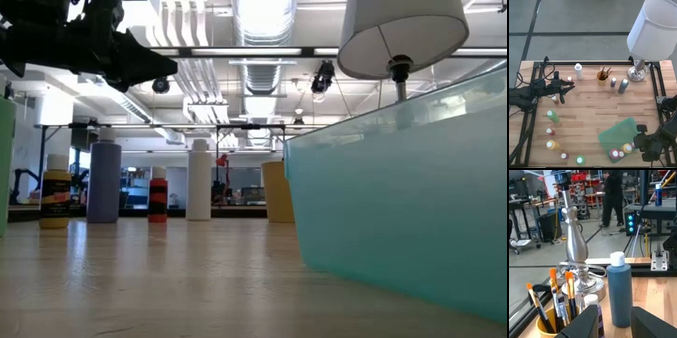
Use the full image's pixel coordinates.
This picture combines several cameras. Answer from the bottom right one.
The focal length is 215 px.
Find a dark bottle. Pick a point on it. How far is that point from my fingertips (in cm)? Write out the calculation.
Where the fingertips would meet: pixel (614, 314), depth ≈ 11.0 cm
Dark bottle: pixel (620, 291), depth ≈ 43.2 cm
Forward = object depth − fingertip depth = 43.2 − 11.0 = 32.2 cm
Right of the fingertips ≈ 4.1 cm
Down from the fingertips ≈ 0.9 cm
Distance = √(forward² + right² + down²) = √(32.2² + 4.1² + 0.9²) = 32.5 cm
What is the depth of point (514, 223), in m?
4.360
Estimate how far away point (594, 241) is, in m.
4.089
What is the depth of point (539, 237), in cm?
456.4
